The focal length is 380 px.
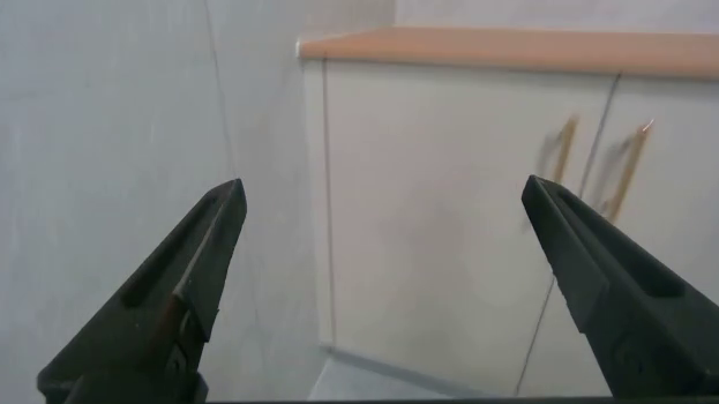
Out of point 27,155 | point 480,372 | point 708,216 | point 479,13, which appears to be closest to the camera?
point 27,155

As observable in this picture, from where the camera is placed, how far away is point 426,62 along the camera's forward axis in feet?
1.653

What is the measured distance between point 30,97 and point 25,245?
10.7 cm

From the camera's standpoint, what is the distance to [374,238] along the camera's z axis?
2.168ft

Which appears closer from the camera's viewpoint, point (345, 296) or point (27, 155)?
point (27, 155)

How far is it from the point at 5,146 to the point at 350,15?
0.549 metres

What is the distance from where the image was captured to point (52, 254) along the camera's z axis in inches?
11.38

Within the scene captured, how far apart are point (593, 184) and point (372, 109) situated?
1.069 ft

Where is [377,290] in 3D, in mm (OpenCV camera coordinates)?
(34, 168, 711)

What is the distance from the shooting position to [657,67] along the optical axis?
16.63 inches

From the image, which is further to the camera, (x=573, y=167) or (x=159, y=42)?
(x=573, y=167)

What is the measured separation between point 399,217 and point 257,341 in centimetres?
30.0

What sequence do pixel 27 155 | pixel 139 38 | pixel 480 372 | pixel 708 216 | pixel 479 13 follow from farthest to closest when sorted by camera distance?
pixel 479 13, pixel 480 372, pixel 708 216, pixel 139 38, pixel 27 155

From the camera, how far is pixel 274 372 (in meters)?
0.657

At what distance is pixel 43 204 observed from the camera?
0.907 ft

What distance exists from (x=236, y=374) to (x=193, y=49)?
445mm

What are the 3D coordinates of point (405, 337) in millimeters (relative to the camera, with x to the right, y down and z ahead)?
(92, 271, 744)

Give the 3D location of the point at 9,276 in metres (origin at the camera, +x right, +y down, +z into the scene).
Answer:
(-0.253, 0.054, 0.266)

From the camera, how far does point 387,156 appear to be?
58.6cm

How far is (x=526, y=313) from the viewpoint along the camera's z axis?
2.067 feet

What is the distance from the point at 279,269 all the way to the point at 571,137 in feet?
1.510

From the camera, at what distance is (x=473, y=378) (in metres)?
0.737
